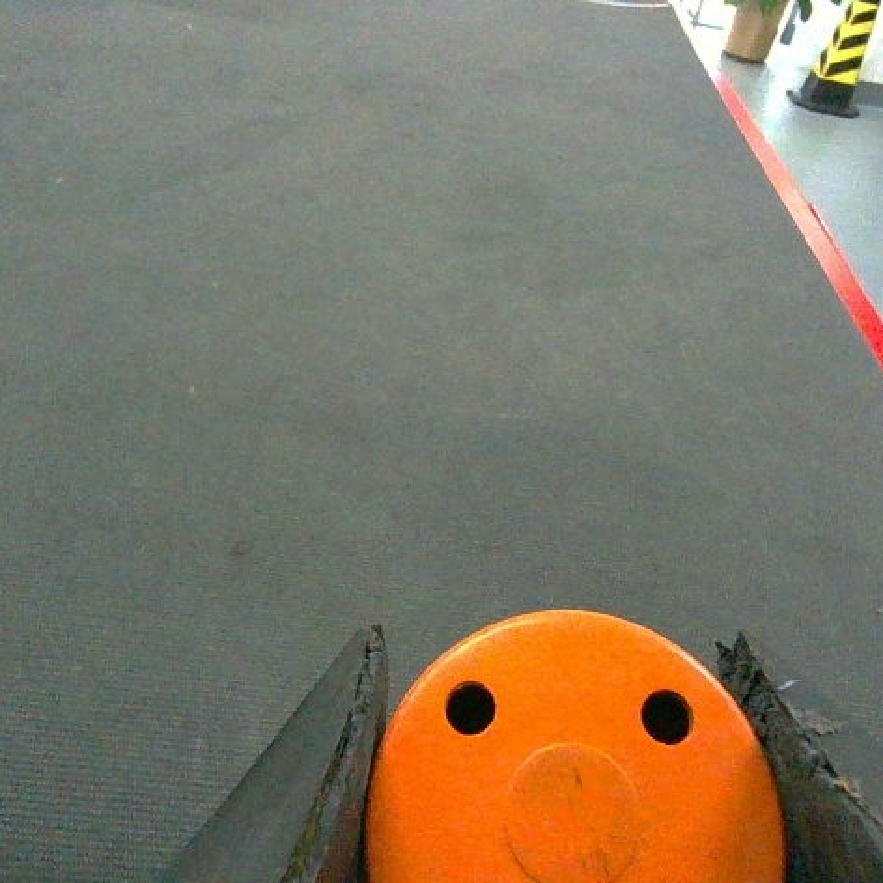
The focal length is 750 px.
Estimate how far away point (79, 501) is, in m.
0.334
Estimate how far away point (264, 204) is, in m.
0.560
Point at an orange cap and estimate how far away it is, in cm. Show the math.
Position in the image: (564, 747)
Edge pixels: (381, 746), (758, 746)
Apparent span = 758 - 381 = 377 px
Real span ≈ 4.2 cm
Depth = focal length × real span / apparent span = 750 × 4.2 / 377 = 8.4 cm
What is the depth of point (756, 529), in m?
0.383
